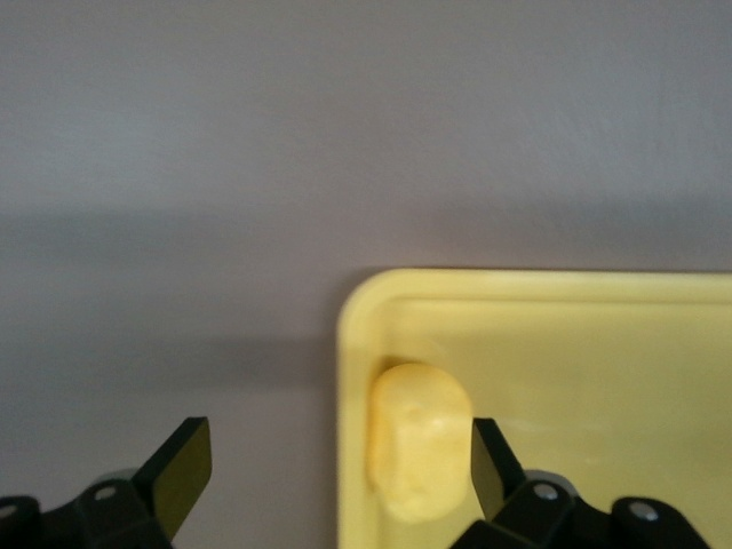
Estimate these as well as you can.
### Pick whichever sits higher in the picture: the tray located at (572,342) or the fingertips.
the tray located at (572,342)

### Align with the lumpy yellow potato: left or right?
right

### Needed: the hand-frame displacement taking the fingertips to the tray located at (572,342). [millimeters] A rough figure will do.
right: 129 millimeters / up: 17 millimeters / forward: 97 millimeters

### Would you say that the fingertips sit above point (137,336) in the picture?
no

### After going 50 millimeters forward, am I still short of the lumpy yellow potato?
yes

